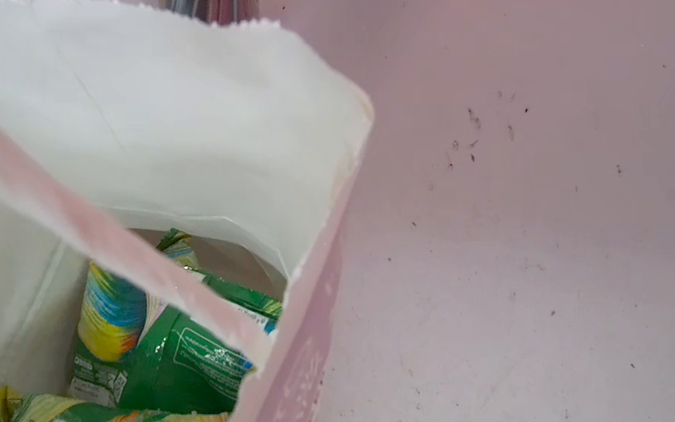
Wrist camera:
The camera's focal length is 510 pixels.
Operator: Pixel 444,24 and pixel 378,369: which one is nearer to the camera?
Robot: pixel 378,369
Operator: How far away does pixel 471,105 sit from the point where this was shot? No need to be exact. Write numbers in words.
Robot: forty-two centimetres
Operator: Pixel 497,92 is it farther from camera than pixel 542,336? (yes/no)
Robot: yes
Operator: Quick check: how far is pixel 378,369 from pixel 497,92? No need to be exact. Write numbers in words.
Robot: twenty-two centimetres
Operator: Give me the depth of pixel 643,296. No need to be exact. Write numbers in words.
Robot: thirty-nine centimetres
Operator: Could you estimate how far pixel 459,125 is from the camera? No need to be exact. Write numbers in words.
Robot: forty-two centimetres
